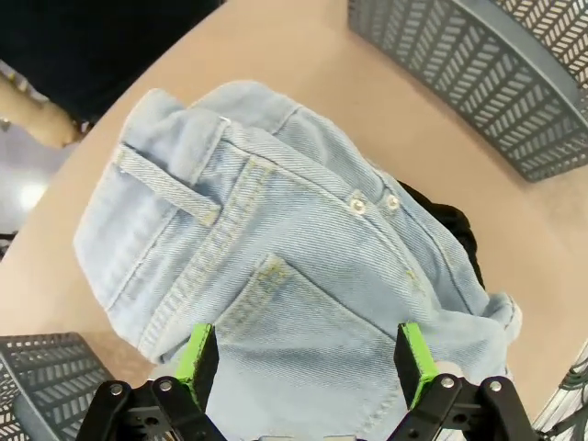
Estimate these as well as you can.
The distance from the camera to the spot at <305, 284> is 14.3 centimeters.
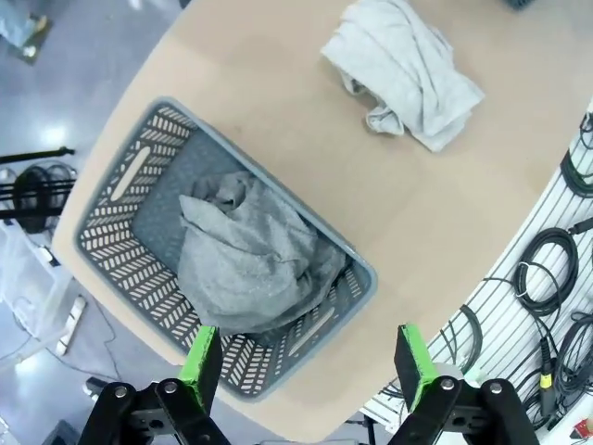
The distance from the camera to the spot at <92, 22> is 127.7 centimeters.
